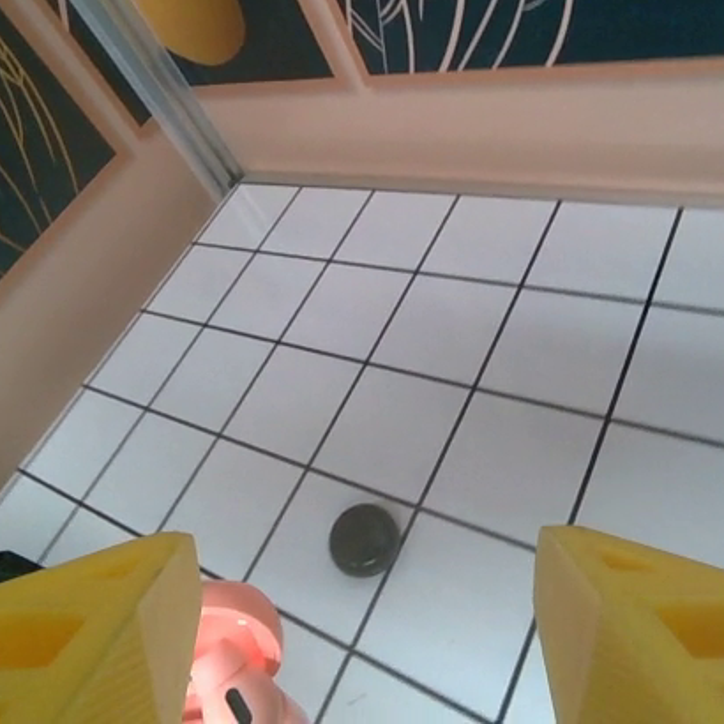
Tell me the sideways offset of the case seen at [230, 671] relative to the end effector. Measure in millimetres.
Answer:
left 27mm
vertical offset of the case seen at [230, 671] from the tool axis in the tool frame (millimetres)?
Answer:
down 59mm
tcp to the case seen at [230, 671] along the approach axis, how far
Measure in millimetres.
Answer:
27mm
